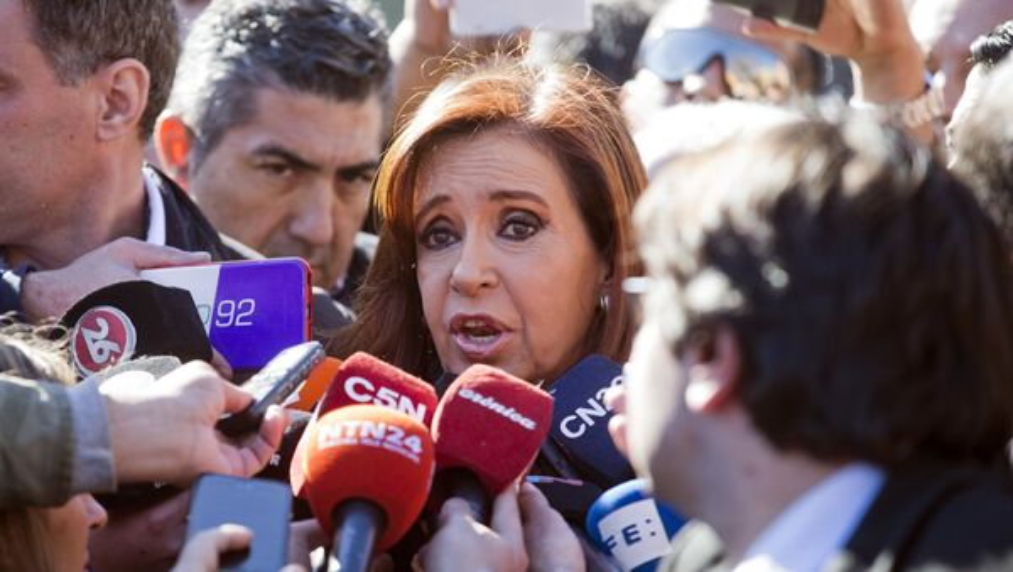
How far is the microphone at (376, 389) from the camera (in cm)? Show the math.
Edge pixels: (324, 392), (438, 401)
True size across the line of sight ≈ 16.3 cm
Size in pixels = √((438 − 324)² + (401 − 392)²) = 114 px
Focal length ≈ 1790 px
Distance from the camera = focal length × true size ÷ size in pixels = 1790 × 16.3 ÷ 114 = 255.9 cm
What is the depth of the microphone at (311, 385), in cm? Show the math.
Edge pixels: (336, 358), (296, 410)
True size across the line of sight ≈ 11.4 cm
Size in pixels = √((336 − 296)² + (410 − 358)²) = 66 px
Distance from the camera = focal length × true size ÷ size in pixels = 1790 × 11.4 ÷ 66 = 309.2 cm
